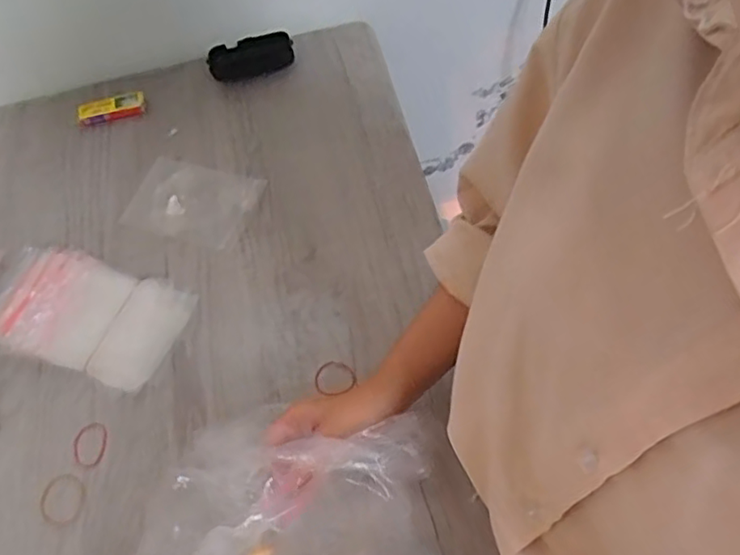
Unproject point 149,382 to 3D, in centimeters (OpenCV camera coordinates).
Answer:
(-21.4, 10.2, 57.5)

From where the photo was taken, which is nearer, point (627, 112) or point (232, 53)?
point (627, 112)

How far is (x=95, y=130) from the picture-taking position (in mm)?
764

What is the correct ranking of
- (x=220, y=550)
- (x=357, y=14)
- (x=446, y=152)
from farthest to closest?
(x=446, y=152)
(x=357, y=14)
(x=220, y=550)

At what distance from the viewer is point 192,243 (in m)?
0.650

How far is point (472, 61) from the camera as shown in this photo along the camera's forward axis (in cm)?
101.6

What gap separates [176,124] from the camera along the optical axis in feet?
2.512

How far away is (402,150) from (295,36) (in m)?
0.236

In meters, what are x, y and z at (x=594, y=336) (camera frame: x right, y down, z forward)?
(0.096, 0.025, 0.248)

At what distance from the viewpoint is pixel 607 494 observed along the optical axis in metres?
0.248

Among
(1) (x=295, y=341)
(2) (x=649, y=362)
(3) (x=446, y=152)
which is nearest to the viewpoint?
(2) (x=649, y=362)

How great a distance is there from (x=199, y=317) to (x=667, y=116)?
0.487m

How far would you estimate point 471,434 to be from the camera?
14.57 inches

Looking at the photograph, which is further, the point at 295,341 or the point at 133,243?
the point at 133,243

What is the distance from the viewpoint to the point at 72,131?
754 millimetres

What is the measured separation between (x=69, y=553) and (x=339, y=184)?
0.454 m

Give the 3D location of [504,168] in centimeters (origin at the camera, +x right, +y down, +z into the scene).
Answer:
(9.1, -7.4, 39.8)

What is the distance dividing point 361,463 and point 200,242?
346mm

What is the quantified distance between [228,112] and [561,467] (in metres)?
0.622

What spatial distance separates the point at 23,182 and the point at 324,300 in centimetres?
40.9

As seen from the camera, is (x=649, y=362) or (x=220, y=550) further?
(x=220, y=550)

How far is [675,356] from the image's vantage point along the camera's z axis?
0.218m

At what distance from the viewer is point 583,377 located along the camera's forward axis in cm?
25.6
